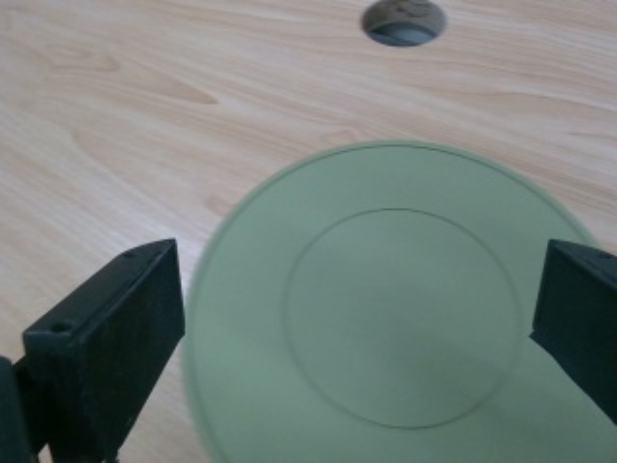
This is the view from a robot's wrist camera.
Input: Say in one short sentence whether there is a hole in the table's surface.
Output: Yes, there is a round hole in the table's surface.
Input: Which is closer: pixel x=440, y=244, pixel x=278, y=398?
Output: pixel x=278, y=398
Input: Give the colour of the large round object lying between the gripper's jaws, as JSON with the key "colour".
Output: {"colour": "green"}
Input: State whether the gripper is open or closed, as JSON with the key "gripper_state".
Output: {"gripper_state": "open"}
